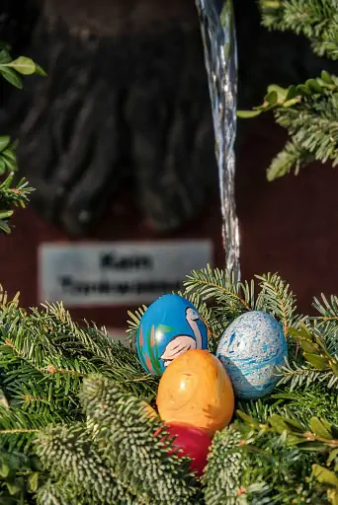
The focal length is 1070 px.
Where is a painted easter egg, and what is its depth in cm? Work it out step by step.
Pixel: (253, 353)
Edge pixels: (249, 398), (255, 311)
Size in pixels = √((255 − 249)² + (398 − 311)²) = 87 px
Real size ≈ 5.8 cm
Depth = focal length × real size / size in pixels = 1070 × 5.8 / 87 = 71.3 cm
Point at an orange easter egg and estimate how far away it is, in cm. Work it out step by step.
Pixel: (196, 392)
Edge pixels: (175, 359), (220, 429)
Size in pixels = √((220 − 175)² + (429 − 359)²) = 83 px
Real size ≈ 5.2 cm
Depth = focal length × real size / size in pixels = 1070 × 5.2 / 83 = 67.0 cm
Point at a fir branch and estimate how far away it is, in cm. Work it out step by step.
Pixel: (216, 288)
Edge pixels: (187, 275), (250, 307)
Size in pixels = √((250 − 187)² + (307 − 275)²) = 71 px
Real size ≈ 5.1 cm
Depth = focal length × real size / size in pixels = 1070 × 5.1 / 71 = 76.9 cm
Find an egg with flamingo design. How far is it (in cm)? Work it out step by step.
Pixel: (169, 332)
Edge pixels: (143, 367), (191, 304)
Size in pixels = √((191 − 143)² + (367 − 304)²) = 79 px
Real size ≈ 5.3 cm
Depth = focal length × real size / size in pixels = 1070 × 5.3 / 79 = 71.8 cm
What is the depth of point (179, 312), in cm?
73.0
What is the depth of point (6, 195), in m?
0.77
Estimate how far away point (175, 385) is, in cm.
66.9
